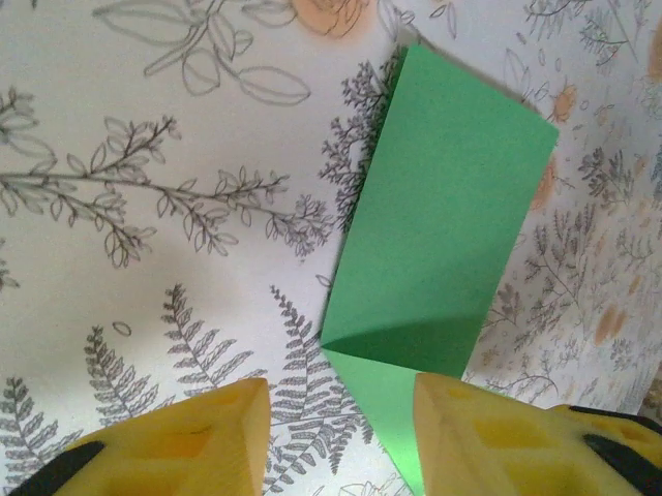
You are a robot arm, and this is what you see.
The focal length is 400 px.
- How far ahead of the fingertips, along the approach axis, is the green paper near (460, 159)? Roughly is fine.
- Approx. 7 cm.
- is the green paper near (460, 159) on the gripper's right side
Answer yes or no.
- yes
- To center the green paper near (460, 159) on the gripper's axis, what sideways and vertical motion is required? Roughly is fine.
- Right: 4 cm, up: 4 cm.
